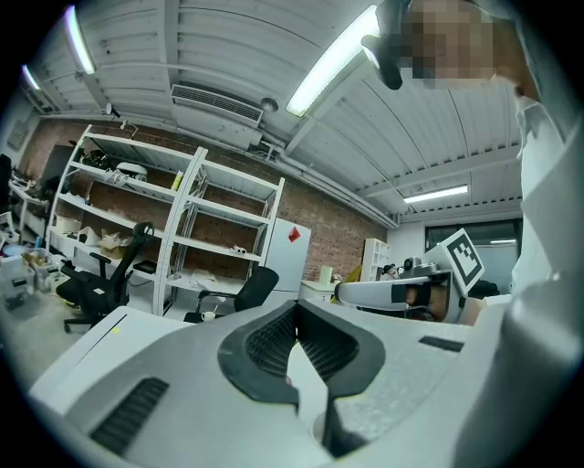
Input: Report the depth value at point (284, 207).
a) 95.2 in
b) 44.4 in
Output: a)
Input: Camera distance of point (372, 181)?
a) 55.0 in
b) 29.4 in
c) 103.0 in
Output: c)
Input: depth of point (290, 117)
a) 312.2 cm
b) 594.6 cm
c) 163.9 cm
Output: c)
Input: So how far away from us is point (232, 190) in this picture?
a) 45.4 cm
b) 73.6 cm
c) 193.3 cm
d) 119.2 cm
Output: c)
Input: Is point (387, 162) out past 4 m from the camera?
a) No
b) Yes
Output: a)
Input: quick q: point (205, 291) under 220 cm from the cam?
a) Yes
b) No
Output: a)
